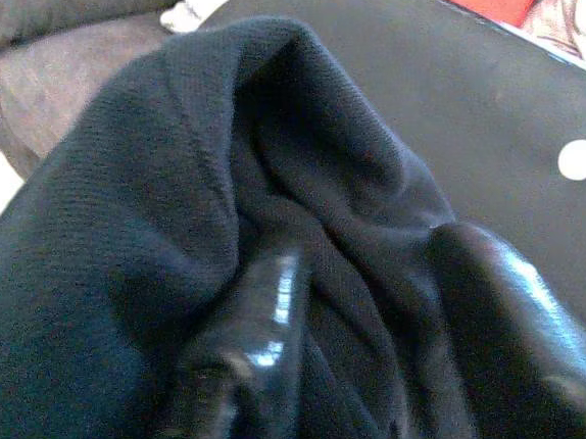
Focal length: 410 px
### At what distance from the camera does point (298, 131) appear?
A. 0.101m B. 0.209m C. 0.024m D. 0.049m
A

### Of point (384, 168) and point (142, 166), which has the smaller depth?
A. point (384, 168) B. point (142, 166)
B

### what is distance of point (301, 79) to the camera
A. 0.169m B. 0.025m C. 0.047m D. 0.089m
D

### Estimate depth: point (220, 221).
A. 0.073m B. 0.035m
A

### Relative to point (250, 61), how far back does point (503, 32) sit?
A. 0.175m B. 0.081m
A

